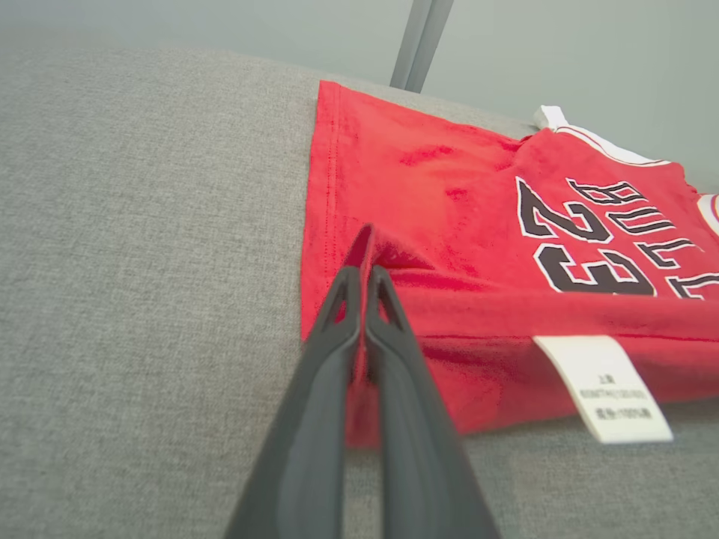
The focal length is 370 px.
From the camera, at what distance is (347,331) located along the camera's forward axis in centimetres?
8.0

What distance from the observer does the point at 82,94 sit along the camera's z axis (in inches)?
9.14

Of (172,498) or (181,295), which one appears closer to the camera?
(172,498)

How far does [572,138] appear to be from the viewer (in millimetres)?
347

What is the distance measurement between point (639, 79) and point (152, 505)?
101.9 centimetres

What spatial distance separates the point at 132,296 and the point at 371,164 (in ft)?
0.523

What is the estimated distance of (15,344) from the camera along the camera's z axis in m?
0.126

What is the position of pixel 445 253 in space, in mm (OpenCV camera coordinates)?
(49, -10, 207)

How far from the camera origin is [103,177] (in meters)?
0.185

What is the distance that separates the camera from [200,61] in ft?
1.038

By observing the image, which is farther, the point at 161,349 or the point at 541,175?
the point at 541,175

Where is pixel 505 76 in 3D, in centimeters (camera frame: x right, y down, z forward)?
(29.6, -39.0, 71.7)

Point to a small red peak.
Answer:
(364, 239)

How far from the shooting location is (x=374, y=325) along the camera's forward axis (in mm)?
83

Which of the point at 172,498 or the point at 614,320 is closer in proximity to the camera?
the point at 172,498

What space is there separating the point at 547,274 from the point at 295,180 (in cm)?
16.0

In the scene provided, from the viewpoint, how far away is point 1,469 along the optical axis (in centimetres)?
10.6

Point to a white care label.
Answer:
[600,385]

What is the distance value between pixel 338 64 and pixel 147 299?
65.4 cm
